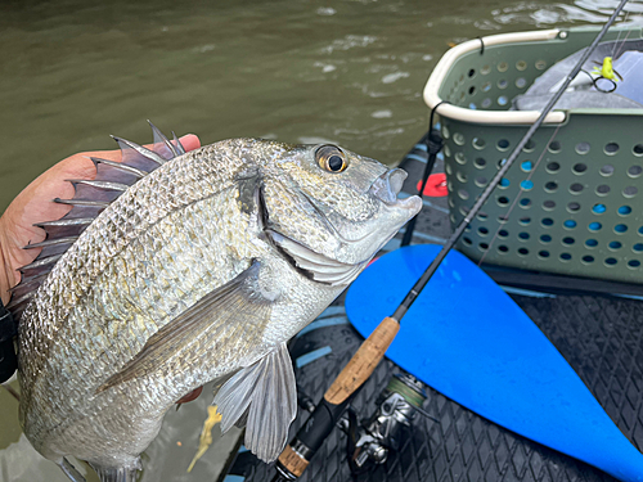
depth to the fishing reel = 454 mm.
